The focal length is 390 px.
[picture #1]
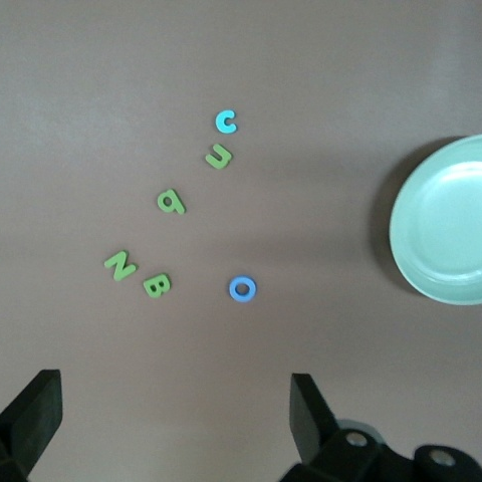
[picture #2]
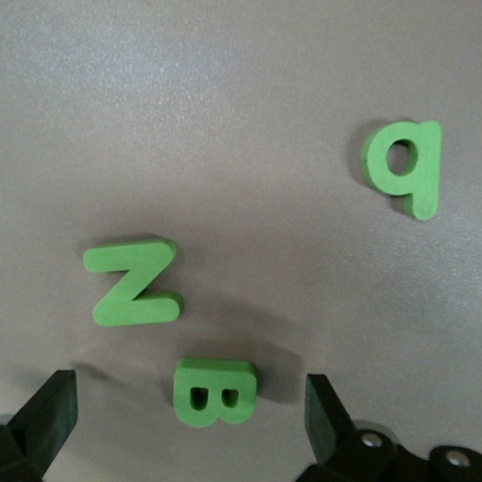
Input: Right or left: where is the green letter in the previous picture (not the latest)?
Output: left
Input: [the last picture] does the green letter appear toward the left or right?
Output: right
